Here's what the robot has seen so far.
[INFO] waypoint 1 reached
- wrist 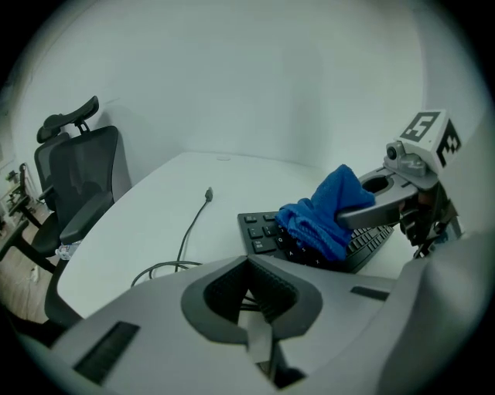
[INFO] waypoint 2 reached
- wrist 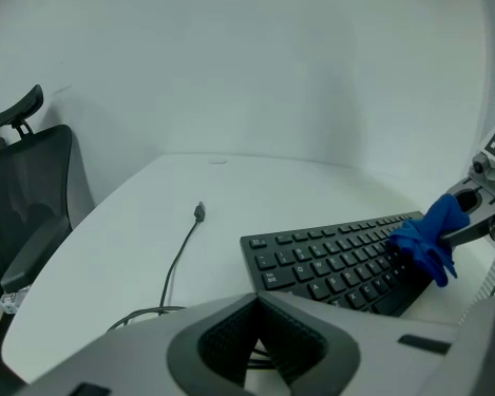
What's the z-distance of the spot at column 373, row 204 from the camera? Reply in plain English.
Depth: 30 centimetres.
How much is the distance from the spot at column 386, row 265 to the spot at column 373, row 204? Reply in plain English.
Looks like 23 centimetres.
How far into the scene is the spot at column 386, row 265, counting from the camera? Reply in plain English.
Its depth is about 13 centimetres.
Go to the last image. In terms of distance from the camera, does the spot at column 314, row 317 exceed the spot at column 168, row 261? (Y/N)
N
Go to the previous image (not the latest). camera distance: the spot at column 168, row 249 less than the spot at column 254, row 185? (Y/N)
Y
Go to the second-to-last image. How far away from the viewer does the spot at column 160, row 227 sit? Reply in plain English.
Approximately 15 centimetres.
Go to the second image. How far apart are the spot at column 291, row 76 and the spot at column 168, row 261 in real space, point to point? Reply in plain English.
They're about 59 centimetres apart.
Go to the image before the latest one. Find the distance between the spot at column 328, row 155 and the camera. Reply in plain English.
56 centimetres or so.
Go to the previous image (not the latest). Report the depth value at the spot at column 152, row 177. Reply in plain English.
Around 27 centimetres.
